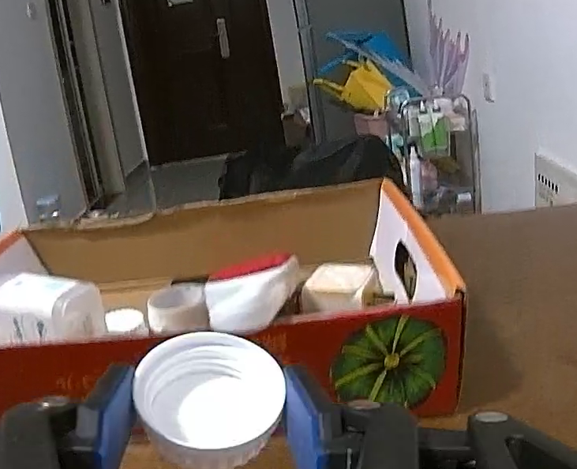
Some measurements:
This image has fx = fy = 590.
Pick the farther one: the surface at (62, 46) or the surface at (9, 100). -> the surface at (62, 46)
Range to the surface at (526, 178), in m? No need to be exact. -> 1.5 m
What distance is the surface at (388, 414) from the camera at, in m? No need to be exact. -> 0.1 m
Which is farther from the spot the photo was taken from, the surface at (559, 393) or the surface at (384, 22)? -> the surface at (384, 22)
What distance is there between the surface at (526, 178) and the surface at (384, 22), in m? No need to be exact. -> 1.6 m
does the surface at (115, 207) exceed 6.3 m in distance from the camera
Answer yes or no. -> no
